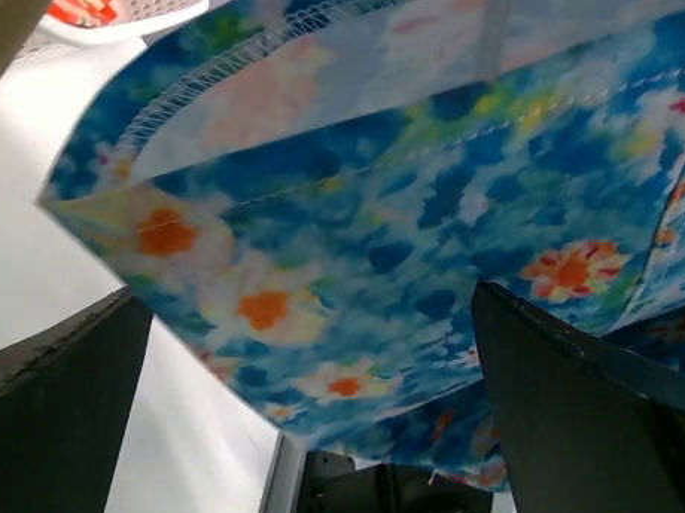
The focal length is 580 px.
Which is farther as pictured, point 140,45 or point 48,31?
point 140,45

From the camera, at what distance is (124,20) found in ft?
1.692

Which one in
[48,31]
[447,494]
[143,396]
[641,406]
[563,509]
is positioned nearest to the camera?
[641,406]

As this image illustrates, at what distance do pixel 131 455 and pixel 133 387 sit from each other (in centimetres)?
21.5

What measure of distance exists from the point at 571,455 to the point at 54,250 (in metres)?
0.318

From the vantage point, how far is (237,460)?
426mm

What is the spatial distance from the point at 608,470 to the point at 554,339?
0.085 feet

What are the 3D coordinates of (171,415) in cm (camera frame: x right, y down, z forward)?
(-11.0, 10.2, 37.7)

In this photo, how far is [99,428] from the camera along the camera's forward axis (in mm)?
118

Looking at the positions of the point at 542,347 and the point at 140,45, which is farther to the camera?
the point at 140,45

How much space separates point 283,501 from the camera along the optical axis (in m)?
0.465

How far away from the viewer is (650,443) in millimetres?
74

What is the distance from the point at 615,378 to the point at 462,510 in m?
0.392

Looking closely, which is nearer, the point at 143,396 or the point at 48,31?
the point at 48,31

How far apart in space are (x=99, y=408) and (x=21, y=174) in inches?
10.67

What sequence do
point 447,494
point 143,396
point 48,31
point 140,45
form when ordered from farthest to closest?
point 140,45 → point 447,494 → point 143,396 → point 48,31

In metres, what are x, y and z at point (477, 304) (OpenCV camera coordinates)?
(0.033, 0.011, 0.147)

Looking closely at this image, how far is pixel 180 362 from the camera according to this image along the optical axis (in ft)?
1.338

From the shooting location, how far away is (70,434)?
10.4cm

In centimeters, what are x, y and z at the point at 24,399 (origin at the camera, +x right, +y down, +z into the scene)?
(-4.9, 2.2, 8.7)

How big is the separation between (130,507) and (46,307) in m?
0.118

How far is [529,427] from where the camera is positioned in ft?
0.376

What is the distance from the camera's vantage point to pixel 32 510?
0.297 ft
